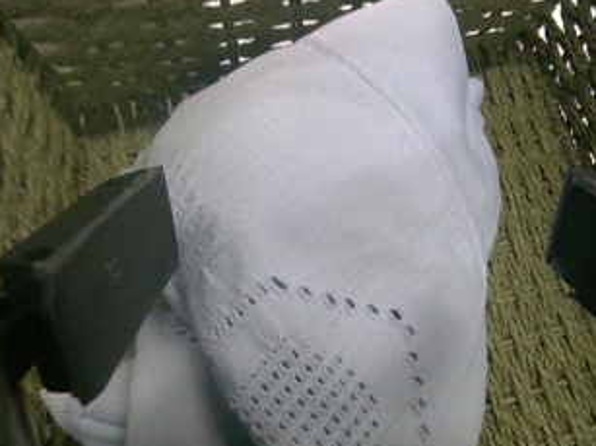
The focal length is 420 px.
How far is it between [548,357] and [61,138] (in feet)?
0.792

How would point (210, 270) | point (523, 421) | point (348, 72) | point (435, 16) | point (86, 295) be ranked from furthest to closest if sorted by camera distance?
1. point (523, 421)
2. point (435, 16)
3. point (348, 72)
4. point (210, 270)
5. point (86, 295)

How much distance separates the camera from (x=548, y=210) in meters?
0.209

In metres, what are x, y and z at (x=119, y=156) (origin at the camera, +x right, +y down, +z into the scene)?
(-0.086, -0.032, 0.211)

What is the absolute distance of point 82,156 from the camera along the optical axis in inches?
8.19

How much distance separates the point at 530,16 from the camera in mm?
219

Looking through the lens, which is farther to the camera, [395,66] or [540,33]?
[540,33]

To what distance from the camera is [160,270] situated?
3.47 inches

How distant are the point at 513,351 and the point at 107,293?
185mm

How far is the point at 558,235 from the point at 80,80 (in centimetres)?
20.0

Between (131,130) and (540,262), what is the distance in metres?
0.214

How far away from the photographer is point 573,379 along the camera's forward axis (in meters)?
0.187

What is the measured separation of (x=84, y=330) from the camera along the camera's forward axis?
67 mm

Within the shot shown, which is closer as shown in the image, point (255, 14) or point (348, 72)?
point (348, 72)

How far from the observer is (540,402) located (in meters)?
0.185

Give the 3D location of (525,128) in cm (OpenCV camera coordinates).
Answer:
(12.5, -5.2, 22.1)

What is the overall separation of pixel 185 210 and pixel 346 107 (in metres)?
0.050

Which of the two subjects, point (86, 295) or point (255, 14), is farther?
point (255, 14)

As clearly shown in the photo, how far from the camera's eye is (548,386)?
18.5 cm

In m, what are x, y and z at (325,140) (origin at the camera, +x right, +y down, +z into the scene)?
(0.007, -0.020, 0.104)

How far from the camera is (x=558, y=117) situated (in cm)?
22.2

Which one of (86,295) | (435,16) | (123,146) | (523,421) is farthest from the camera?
(123,146)

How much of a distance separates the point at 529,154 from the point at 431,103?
0.125 meters
